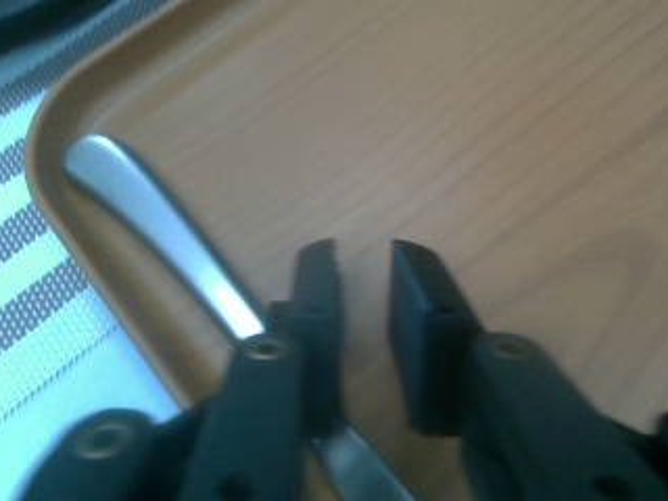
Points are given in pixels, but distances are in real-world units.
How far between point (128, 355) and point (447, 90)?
0.121 metres

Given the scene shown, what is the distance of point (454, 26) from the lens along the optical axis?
5.81 inches

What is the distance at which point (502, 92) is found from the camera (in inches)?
5.52

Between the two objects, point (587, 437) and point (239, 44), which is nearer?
point (587, 437)

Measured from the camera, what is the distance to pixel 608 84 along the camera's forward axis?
0.141 metres

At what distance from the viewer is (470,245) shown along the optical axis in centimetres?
12.6

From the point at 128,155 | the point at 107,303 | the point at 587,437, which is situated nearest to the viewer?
the point at 587,437

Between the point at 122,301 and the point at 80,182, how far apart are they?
0.041 m

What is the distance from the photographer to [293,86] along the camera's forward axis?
141 mm

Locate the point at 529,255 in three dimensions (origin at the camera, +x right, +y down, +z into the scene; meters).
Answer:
(0.053, 0.001, 0.125)

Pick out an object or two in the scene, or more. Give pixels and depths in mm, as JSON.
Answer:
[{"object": "slim silver metal utensil handle", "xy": [159, 228], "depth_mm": 123}]

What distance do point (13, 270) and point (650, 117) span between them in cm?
19.2

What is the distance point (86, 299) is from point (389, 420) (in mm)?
88

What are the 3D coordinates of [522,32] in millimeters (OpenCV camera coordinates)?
(61, -70, 147)

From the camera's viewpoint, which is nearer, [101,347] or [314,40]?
[101,347]

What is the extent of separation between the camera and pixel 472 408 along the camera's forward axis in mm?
73

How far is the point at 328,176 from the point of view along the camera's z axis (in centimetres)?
13.3

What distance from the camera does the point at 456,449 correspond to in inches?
3.61
